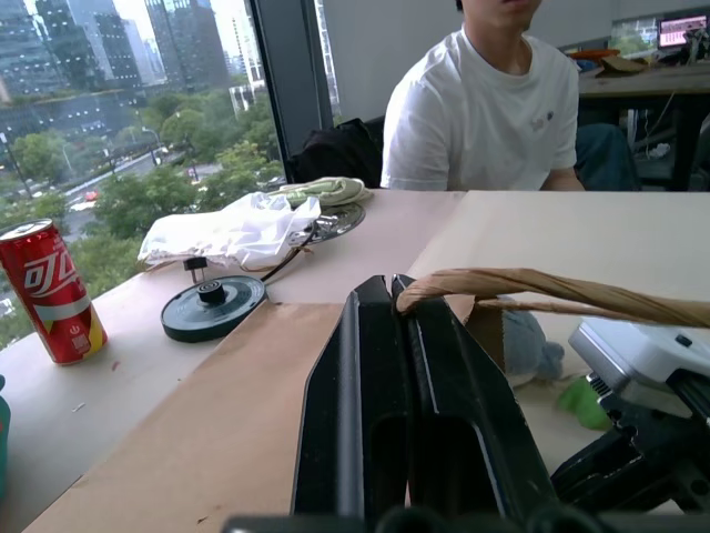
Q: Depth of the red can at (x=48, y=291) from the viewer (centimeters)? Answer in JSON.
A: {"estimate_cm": 39.2}
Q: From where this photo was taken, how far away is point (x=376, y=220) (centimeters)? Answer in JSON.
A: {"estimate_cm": 65.3}
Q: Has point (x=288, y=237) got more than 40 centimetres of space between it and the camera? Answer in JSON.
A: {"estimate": true}
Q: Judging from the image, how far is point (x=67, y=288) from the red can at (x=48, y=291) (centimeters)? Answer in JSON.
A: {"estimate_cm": 1.5}
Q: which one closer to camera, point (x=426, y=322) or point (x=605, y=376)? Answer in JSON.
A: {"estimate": "point (x=426, y=322)"}
